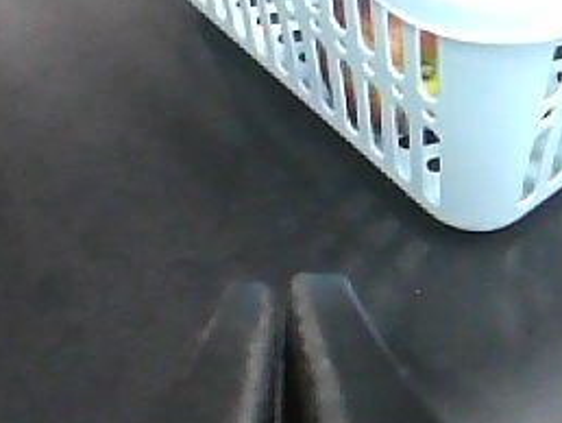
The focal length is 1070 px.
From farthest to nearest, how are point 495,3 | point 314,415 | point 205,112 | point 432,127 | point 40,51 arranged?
point 40,51 > point 205,112 > point 432,127 > point 495,3 > point 314,415

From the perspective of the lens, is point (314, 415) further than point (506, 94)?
No

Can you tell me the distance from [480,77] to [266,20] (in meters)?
0.126

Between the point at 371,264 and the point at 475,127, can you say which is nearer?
the point at 475,127

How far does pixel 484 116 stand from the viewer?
0.376 meters

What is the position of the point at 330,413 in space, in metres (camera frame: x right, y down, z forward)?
(0.004, 0.016, 0.089)

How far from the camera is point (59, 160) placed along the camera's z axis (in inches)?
19.44

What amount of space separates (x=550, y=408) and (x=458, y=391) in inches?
1.29

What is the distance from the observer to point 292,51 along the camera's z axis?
0.453 meters

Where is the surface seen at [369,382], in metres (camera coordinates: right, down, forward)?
(0.007, 0.014, 0.093)

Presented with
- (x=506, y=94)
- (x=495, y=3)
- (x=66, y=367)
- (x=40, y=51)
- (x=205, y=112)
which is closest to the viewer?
(x=495, y=3)

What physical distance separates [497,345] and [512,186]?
61 millimetres

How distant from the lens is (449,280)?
0.437 m

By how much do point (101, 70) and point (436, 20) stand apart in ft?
0.802

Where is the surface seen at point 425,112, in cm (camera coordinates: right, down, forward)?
(5.4, -3.7, 39.8)

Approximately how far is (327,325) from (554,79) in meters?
0.292

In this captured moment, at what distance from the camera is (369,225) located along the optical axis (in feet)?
1.501

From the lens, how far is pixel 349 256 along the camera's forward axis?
17.68 inches

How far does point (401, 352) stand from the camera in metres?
0.420

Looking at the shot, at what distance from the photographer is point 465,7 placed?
1.048 ft

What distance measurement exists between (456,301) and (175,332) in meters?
0.112

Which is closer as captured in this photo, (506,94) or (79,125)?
(506,94)

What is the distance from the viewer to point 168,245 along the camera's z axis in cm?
46.0
